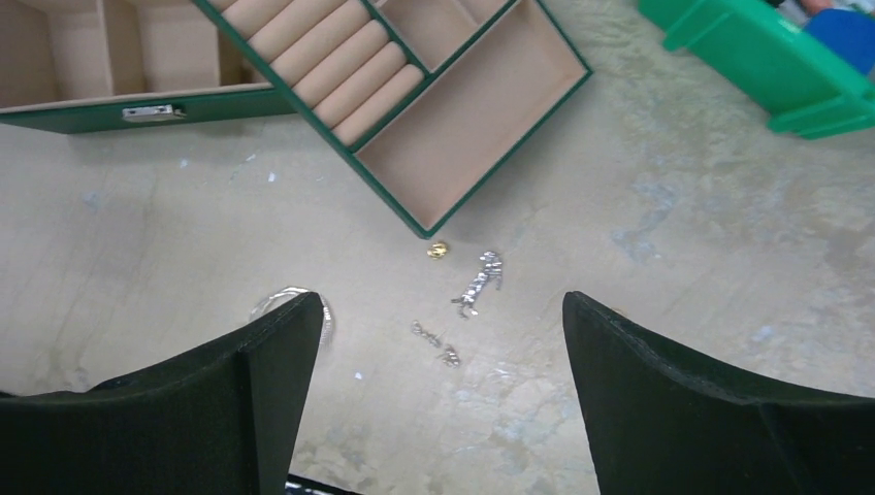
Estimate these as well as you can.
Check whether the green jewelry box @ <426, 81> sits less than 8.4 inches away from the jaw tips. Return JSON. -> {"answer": true}
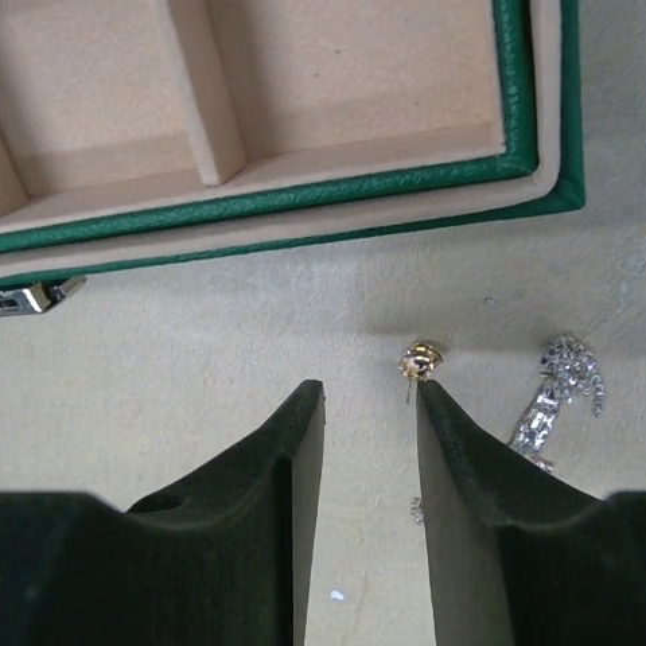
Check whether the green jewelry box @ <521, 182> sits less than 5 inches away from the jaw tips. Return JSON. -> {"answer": true}
